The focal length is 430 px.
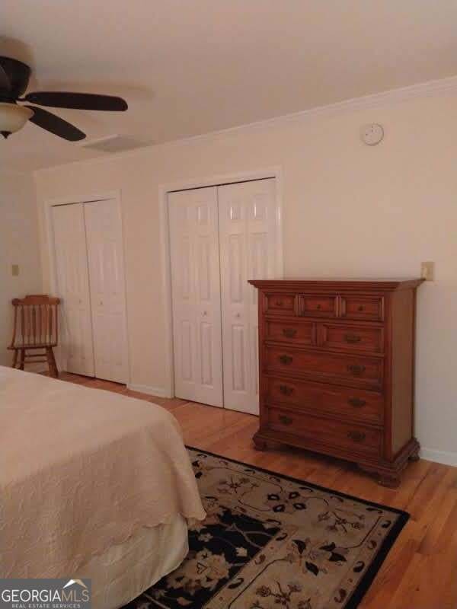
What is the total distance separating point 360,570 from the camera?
1.83 m

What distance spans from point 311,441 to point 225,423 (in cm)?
92

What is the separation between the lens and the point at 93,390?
2139 mm

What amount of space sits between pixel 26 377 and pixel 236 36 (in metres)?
2.03

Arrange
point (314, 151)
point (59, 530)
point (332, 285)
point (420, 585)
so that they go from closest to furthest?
point (59, 530) → point (420, 585) → point (332, 285) → point (314, 151)

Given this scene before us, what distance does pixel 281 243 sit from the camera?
10.8 ft

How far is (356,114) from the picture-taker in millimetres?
2895

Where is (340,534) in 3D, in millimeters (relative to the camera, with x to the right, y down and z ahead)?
(539, 1102, 2076)

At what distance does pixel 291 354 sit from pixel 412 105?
1.74m

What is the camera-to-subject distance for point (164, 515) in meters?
1.72

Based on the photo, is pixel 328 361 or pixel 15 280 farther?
pixel 15 280

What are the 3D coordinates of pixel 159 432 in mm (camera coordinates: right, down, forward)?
(-285, 527, 1786)

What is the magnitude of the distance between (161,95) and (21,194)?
9.16 feet

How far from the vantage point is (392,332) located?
245 centimetres

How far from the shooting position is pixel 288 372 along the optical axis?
2846mm

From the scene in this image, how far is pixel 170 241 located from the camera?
3.98 m

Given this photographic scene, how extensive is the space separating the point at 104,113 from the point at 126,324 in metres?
2.06

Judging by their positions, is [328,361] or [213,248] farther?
[213,248]

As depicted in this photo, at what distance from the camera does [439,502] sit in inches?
91.3

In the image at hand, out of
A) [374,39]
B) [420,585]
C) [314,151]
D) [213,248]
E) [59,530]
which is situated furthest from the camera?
[213,248]

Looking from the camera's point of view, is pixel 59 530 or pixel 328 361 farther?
pixel 328 361

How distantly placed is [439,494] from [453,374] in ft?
2.38

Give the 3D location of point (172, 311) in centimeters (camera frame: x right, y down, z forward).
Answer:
(-53, 7, 406)
